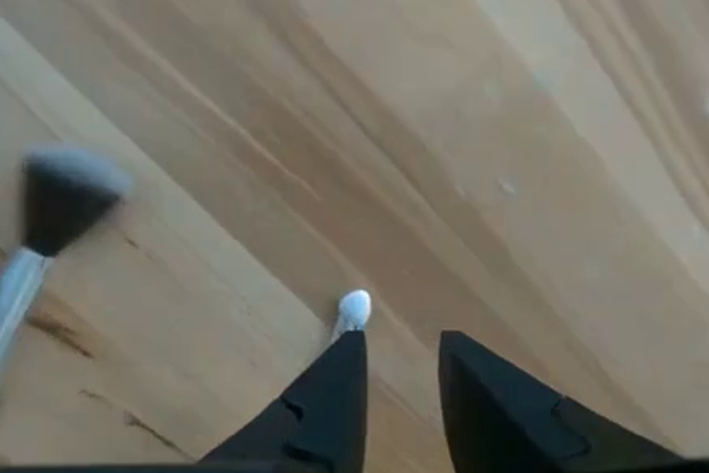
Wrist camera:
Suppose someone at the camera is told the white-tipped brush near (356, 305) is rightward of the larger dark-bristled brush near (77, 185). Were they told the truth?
yes
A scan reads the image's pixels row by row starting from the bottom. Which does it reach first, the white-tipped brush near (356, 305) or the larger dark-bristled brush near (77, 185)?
the white-tipped brush
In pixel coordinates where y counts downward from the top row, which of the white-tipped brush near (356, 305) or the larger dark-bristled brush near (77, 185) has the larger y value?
the white-tipped brush
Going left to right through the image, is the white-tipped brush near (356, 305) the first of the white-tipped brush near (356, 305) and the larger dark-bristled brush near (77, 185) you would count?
no
